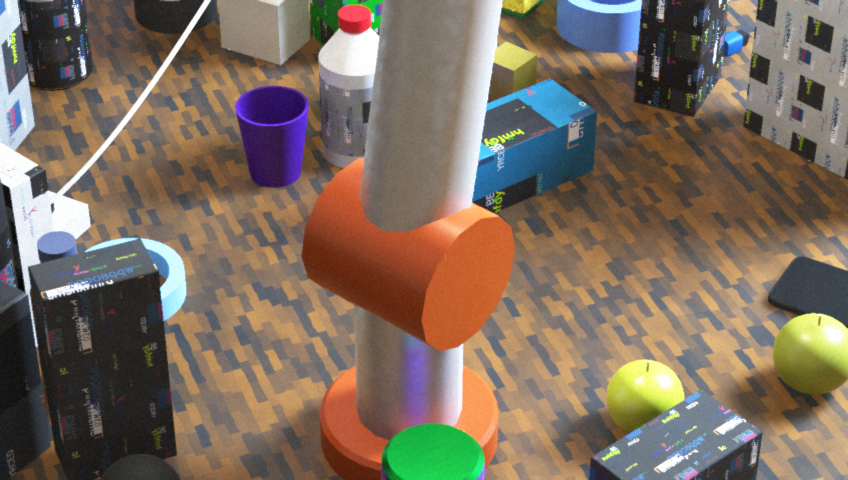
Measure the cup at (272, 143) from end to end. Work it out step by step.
Physical size ≈ 9.5 cm
Endpoints: (272, 86), (272, 187)
Size in pixels = 187 - 86 = 101 px
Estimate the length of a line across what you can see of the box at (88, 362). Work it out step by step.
Physical size ≈ 9.4 cm
Endpoints: (43, 369), (166, 351)
Size in pixels = sqrt((166 - 43)^2 + (369 - 351)^2) = 124 px
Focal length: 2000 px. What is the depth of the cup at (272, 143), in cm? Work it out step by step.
Distance = focal length * physical size / size in pixels = 2000 * 9.5 / 101 = 188.1 cm
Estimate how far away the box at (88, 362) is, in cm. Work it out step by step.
Distance = focal length * physical size / size in pixels = 2000 * 9.4 / 124 = 151.6 cm
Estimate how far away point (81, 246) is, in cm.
180.6
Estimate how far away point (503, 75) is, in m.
1.984
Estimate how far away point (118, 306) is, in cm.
147.8
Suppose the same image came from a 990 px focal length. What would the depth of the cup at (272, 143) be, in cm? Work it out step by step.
Distance = focal length * physical size / size in pixels = 990 * 9.5 / 101 = 93.1 cm
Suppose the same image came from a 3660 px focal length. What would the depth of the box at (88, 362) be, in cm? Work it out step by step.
Distance = focal length * physical size / size in pixels = 3660 * 9.4 / 124 = 277.5 cm
